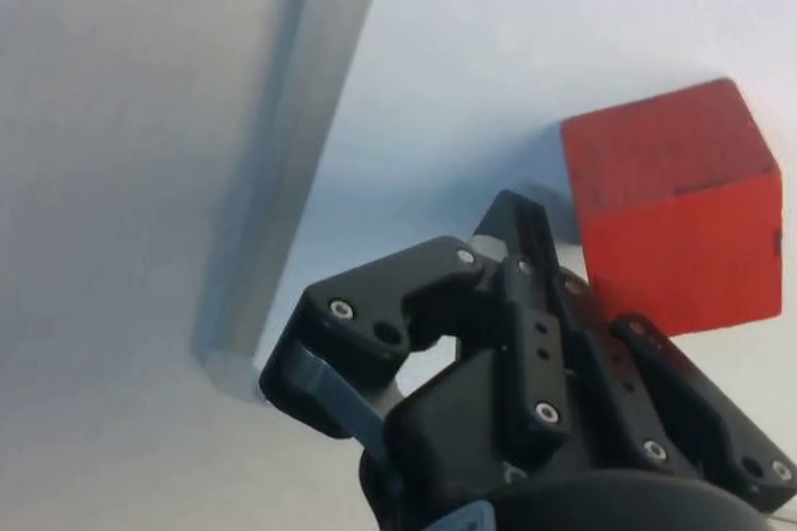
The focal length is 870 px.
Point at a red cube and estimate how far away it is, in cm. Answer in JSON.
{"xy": [673, 200], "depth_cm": 21.8}
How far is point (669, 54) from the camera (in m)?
0.251
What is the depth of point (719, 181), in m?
0.216
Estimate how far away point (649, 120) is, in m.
0.250
